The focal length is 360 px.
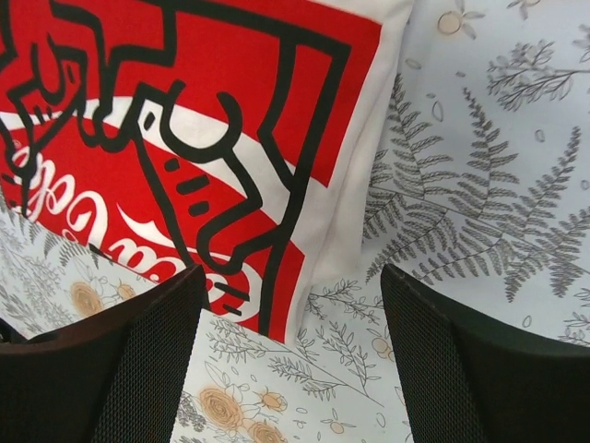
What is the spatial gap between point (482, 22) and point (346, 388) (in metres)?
0.202

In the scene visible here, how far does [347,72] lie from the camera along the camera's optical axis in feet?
0.478

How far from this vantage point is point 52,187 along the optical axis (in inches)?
9.13

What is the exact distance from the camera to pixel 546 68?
134mm

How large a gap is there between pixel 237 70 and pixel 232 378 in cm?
21.0

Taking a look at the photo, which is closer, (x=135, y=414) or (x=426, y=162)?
(x=135, y=414)

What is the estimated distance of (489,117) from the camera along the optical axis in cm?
14.6

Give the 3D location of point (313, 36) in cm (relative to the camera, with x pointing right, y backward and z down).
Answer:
(0.8, -14.6, -7.7)

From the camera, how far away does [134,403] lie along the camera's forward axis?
8.6 centimetres

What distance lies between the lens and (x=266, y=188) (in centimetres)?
16.9

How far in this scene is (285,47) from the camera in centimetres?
15.0

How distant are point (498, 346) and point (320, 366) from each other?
0.173m

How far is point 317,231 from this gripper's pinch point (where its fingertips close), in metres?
0.031

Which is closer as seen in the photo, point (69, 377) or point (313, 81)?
point (69, 377)

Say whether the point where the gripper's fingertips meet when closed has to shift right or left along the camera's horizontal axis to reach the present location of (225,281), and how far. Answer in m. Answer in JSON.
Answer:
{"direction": "left", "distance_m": 0.036}

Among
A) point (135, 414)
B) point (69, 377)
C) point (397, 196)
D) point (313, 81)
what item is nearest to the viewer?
point (69, 377)

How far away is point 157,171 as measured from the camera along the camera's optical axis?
0.186m

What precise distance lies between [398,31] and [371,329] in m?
0.147

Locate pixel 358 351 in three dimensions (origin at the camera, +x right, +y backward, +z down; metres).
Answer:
(0.036, -0.210, 0.073)

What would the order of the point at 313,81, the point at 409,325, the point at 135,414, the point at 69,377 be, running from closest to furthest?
the point at 69,377, the point at 135,414, the point at 409,325, the point at 313,81

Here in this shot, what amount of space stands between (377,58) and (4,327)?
470 millimetres

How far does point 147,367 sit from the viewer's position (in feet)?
0.303

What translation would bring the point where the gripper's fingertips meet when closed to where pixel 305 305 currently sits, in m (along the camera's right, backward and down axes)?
(0.007, -0.063, 0.027)

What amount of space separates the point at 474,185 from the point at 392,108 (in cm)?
4.9

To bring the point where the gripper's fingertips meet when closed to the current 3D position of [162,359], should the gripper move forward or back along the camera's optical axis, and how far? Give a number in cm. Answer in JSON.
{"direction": "back", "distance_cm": 4.6}

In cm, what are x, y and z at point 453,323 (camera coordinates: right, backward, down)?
(3.7, -8.5, 2.3)

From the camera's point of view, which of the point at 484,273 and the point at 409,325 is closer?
the point at 409,325
